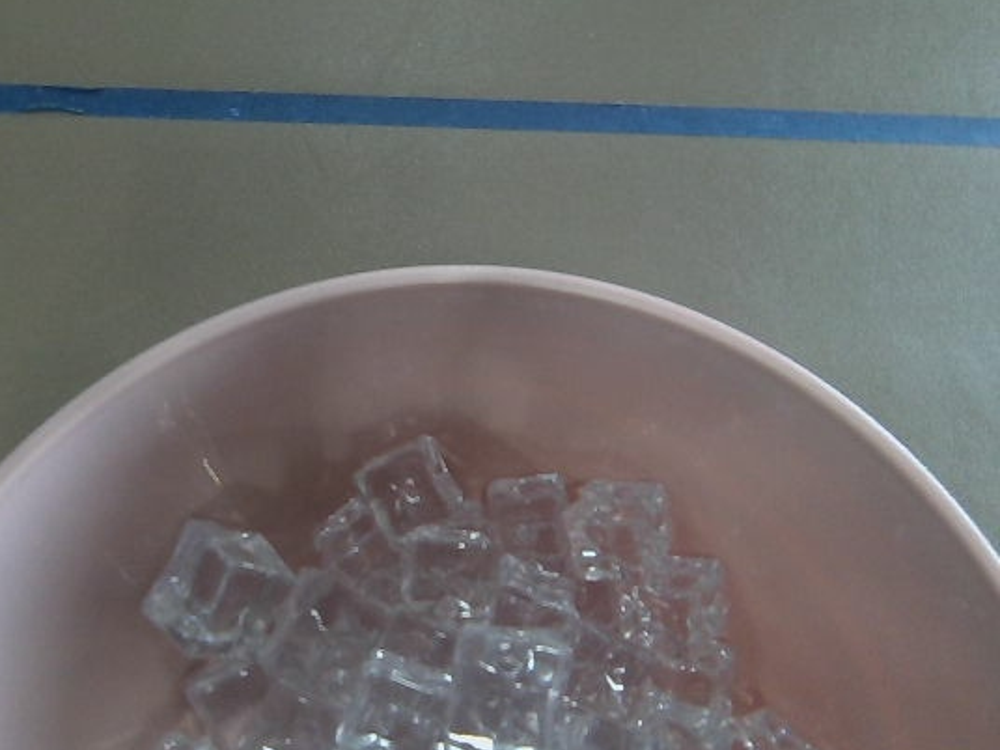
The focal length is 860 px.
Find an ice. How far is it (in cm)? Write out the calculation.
Location: (219, 594)
Endpoints: (185, 653), (251, 532)
Apparent span = √((251 - 185)² + (653 - 532)²) = 138 px
Actual span ≈ 3.1 cm
Depth = focal length × actual span / apparent span = 860 × 3.1 / 138 = 19.3 cm
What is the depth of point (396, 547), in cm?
19.7
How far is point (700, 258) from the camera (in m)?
0.26
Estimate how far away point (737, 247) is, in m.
0.26
